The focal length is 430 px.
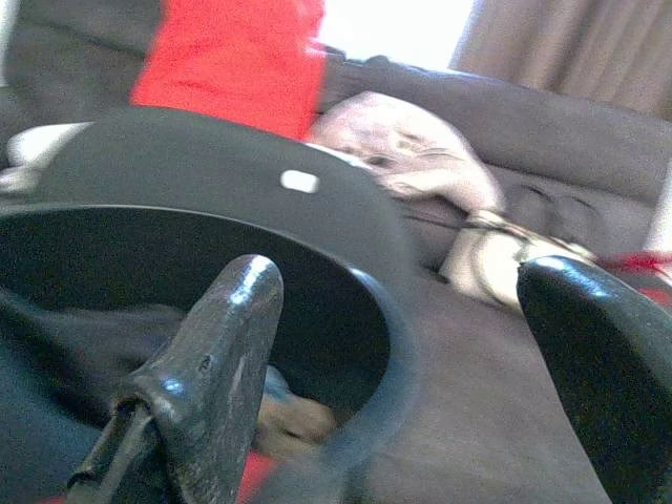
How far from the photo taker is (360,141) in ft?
3.11

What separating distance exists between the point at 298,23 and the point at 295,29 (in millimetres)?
17

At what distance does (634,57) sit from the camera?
122.8cm

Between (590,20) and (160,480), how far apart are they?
1.55 metres

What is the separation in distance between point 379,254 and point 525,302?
349 mm

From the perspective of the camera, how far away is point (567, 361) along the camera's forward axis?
0.272 feet

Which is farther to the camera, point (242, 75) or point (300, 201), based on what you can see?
point (242, 75)

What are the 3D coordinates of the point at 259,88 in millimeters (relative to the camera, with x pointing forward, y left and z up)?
(952, 173, 355)

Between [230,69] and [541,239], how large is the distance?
2.545 ft

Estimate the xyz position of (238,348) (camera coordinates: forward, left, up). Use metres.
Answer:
(0.070, 0.016, -0.017)

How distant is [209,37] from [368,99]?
37.7 cm

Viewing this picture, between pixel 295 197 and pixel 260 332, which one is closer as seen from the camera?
pixel 260 332

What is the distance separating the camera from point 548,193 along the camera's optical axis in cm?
106.2

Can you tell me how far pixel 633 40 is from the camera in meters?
1.22

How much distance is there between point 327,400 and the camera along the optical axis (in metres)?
0.38

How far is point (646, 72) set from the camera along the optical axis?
1.23 metres

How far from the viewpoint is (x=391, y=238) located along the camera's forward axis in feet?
1.48

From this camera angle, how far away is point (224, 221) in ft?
1.32

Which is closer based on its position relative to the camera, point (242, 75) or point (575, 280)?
point (575, 280)

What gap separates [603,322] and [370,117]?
3.033 ft

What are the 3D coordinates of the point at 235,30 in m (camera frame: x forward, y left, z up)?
(0.940, 0.225, 0.480)

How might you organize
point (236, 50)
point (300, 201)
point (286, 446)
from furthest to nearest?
point (236, 50) > point (300, 201) > point (286, 446)

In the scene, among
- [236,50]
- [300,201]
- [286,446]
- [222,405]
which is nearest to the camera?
[222,405]
